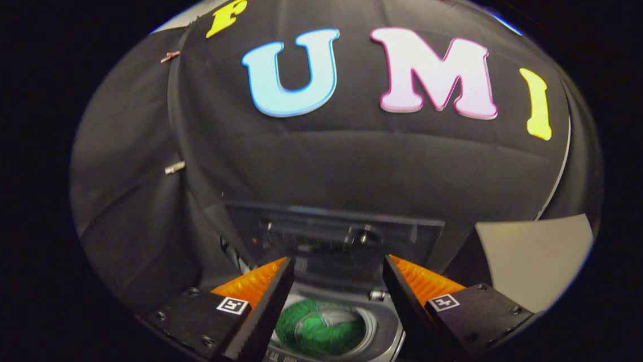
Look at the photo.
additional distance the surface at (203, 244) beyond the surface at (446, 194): 37.7 cm
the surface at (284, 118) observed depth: 52.5 cm
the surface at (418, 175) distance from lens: 48.6 cm
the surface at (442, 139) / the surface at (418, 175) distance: 14.2 cm
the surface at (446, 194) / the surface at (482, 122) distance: 28.7 cm
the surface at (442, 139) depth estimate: 41.2 cm
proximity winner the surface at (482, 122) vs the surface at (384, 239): The surface at (384, 239)
